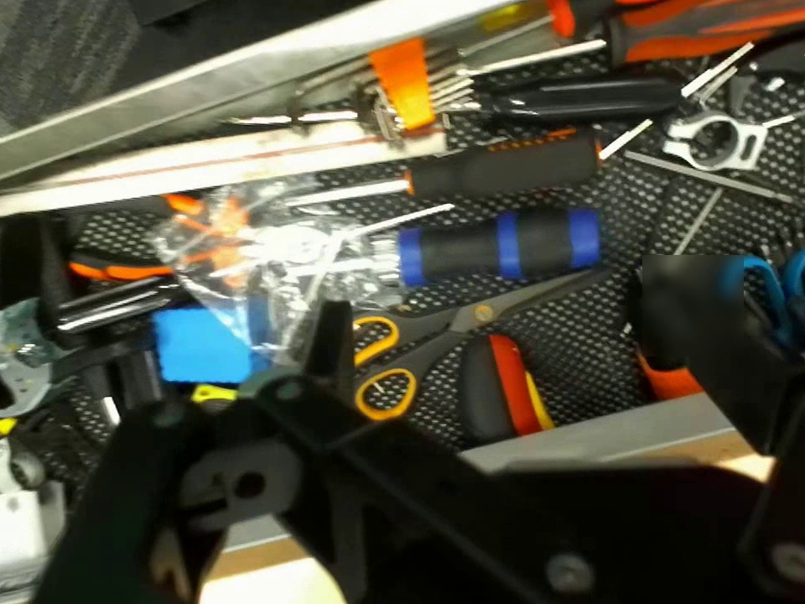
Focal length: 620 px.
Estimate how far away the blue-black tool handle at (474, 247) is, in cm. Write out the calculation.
Real size ≈ 12.4 cm
Endpoints: (396, 253), (603, 238)
Size in the image = √((603 − 396)² + (253 − 238)²) = 208 px
Depth = focal length × real size / size in the image = 620 × 12.4 / 208 = 37.0 cm
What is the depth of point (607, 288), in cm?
39.4
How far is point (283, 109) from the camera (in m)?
0.378
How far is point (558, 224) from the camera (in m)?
0.363
